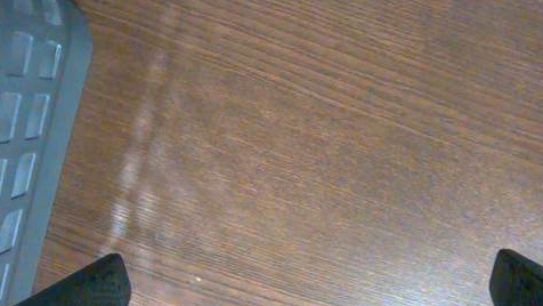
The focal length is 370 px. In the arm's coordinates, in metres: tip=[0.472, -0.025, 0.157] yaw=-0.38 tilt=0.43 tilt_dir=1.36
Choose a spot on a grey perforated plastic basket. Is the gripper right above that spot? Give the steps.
Grey perforated plastic basket: at (18, 37)
Going straight down, the gripper lands at: (328, 181)
Offset right in the image: about -0.153 m
Offset up in the image: about 0.081 m
Image right, in the arm's axes = (cos(yaw), sin(yaw)) = (cos(-0.38), sin(-0.38)) = (0.929, -0.371)
Image up, in the arm's axes = (-sin(yaw), cos(yaw)) = (0.371, 0.929)
Move = offset right * image right + offset up * image up = -0.153 * (0.929, -0.371) + 0.081 * (0.371, 0.929) = (-0.112, 0.132) m
Target = tip + move = (0.472, -0.025) + (-0.112, 0.132) = (0.360, 0.107) m
Length of the move = sqrt((-0.112)^2 + 0.132^2) = 0.173 m
Lined up (within 0.02 m)? 0.173 >= 0.02, so no
